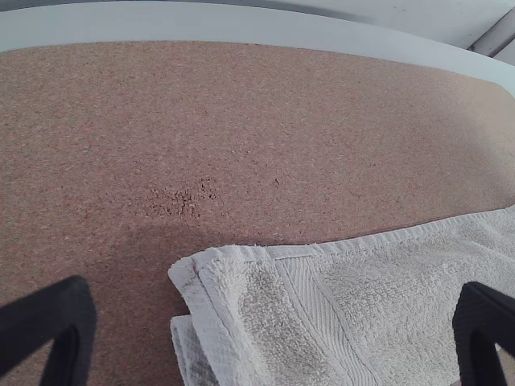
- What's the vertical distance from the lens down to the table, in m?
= 0.202
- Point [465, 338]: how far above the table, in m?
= 0.138
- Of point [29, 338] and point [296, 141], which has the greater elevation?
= point [29, 338]
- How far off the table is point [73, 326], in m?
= 0.105
